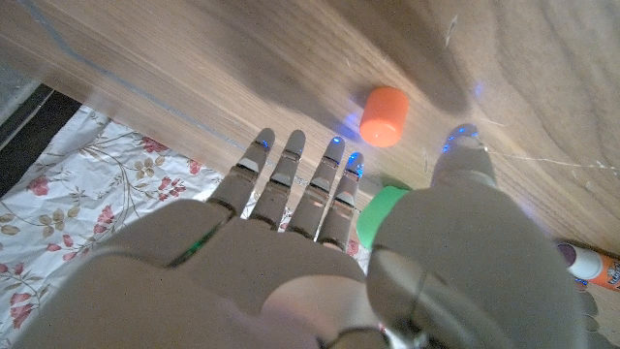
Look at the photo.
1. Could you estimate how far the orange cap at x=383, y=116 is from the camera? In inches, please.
5.1 in.
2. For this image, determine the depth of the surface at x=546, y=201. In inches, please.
6.8 in.
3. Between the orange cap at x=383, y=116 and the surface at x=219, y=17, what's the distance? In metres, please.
0.119 m.
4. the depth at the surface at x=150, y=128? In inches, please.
16.5 in.
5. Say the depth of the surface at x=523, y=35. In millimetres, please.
90 mm.
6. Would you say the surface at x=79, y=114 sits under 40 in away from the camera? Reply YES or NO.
YES.
